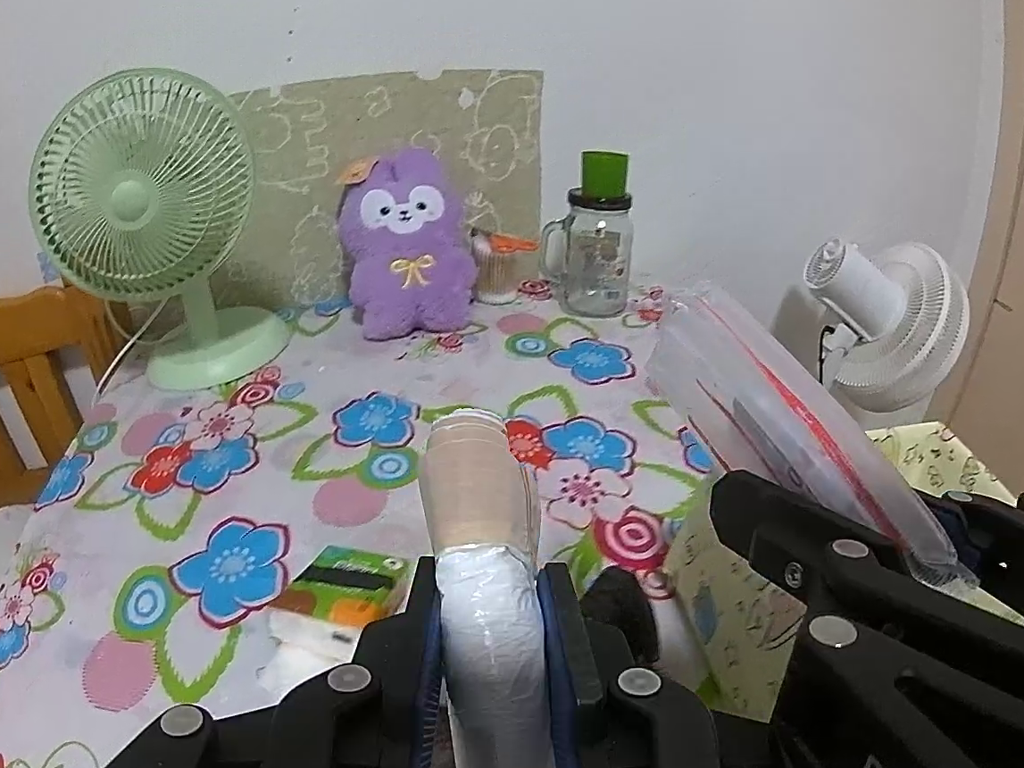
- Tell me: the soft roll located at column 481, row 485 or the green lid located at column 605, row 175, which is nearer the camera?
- The soft roll, it seems.
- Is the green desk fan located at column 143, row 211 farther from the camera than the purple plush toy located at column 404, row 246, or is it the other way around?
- The purple plush toy is the farther one.
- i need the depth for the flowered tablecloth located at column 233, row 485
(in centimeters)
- The camera is 38.9cm from the flowered tablecloth located at column 233, row 485.
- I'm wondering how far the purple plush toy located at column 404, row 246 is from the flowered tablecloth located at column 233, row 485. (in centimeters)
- ~30.3cm
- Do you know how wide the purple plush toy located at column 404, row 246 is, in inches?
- It's about 5.4in across.
